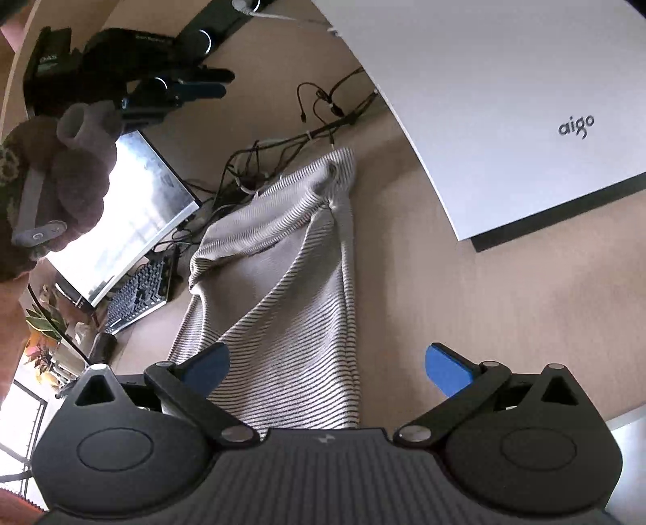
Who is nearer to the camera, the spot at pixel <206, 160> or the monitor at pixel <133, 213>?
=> The monitor at pixel <133, 213> sits closer.
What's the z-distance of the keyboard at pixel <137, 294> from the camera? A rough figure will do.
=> It's roughly 61 cm from the lens.
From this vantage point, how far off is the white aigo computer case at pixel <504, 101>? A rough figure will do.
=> The white aigo computer case at pixel <504, 101> sits about 12 cm away.
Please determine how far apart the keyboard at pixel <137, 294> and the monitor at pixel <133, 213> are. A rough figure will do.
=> Estimated: 21 cm.
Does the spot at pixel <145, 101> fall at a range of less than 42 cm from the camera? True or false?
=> true
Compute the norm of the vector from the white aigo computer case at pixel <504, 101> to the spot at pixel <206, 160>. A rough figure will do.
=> 66 cm or so.
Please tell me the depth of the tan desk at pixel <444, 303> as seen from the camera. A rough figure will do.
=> That's 20 cm.
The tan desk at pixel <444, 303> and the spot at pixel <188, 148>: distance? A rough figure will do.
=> Roughly 65 cm in a straight line.
